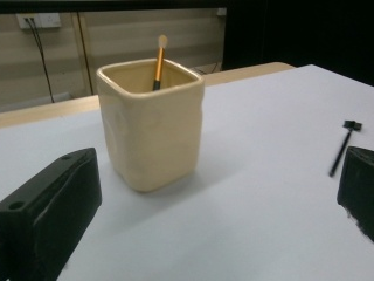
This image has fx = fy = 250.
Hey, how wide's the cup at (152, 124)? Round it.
0.10 meters
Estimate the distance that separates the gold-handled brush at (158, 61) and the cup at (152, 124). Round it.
0.09 meters
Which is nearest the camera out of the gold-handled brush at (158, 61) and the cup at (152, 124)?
The cup
